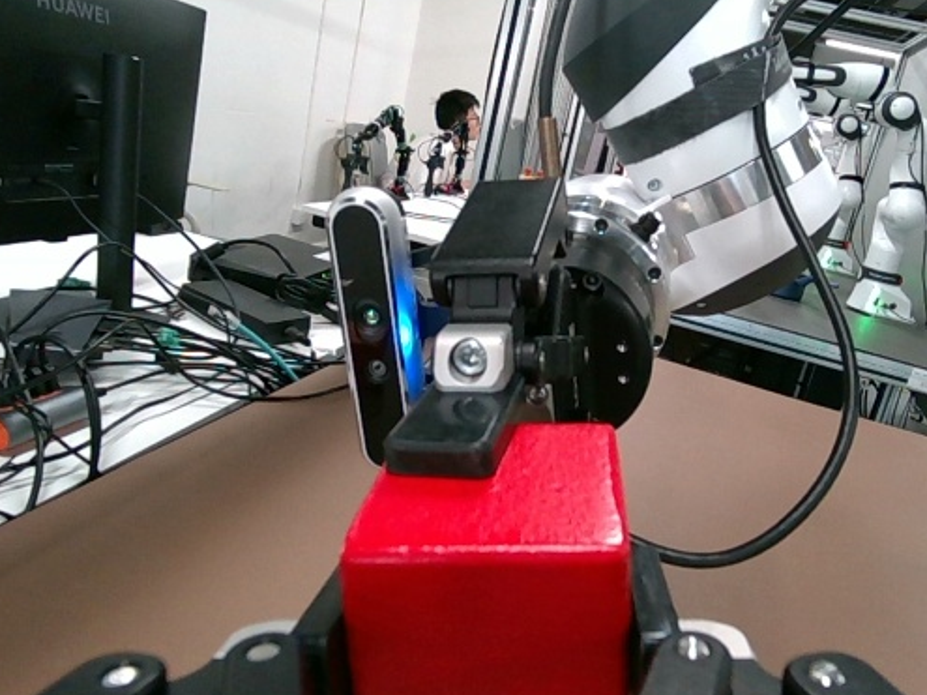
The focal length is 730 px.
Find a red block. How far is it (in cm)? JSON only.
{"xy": [487, 587], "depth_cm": 11.8}
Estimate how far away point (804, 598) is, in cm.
66.0
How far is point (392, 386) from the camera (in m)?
0.195
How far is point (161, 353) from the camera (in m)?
0.818
